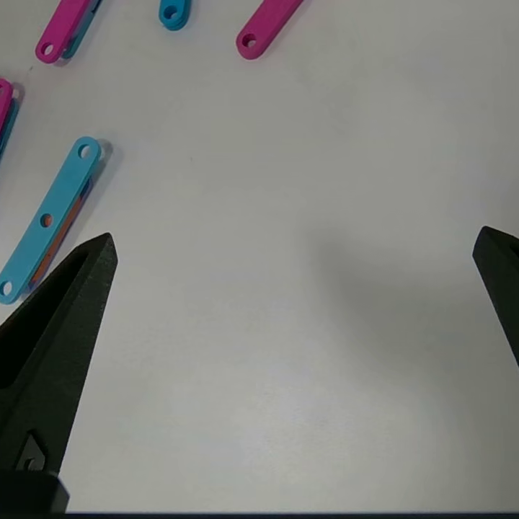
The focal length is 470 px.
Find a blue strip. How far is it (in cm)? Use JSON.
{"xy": [74, 175], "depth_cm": 29.4}
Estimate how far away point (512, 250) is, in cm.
11.0
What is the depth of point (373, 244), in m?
0.249
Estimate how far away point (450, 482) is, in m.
0.220
